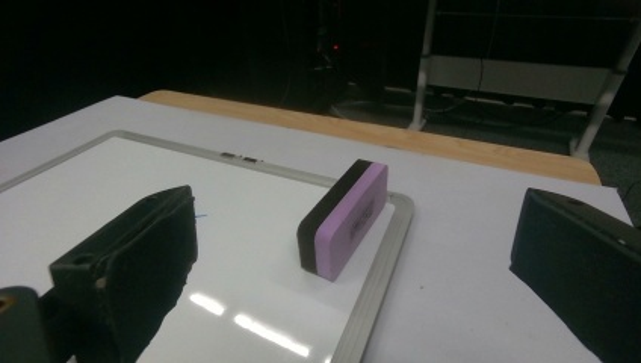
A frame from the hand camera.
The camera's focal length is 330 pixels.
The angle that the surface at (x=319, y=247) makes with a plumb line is 1 degree.
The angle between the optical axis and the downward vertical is 55 degrees.
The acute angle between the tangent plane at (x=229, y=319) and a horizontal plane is 1 degree.
